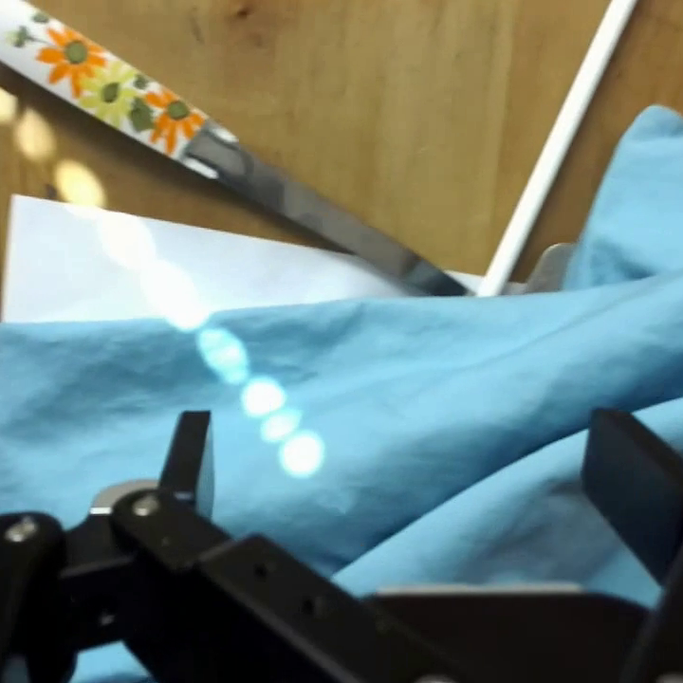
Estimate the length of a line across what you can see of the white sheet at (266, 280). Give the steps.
Physical size ≈ 15.6 cm
Endpoints: (4, 257), (409, 294)
Size in pixels = sqrt((409 - 4)^2 + (294 - 257)^2) = 407 px
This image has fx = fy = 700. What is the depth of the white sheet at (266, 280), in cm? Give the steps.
Distance = focal length * physical size / size in pixels = 700 * 15.6 / 407 = 26.8 cm
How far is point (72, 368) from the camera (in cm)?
25.9
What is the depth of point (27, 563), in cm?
9.9
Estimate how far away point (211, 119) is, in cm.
24.9
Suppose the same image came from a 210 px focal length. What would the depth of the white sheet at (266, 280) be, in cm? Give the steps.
Distance = focal length * physical size / size in pixels = 210 * 15.6 / 407 = 8.0 cm
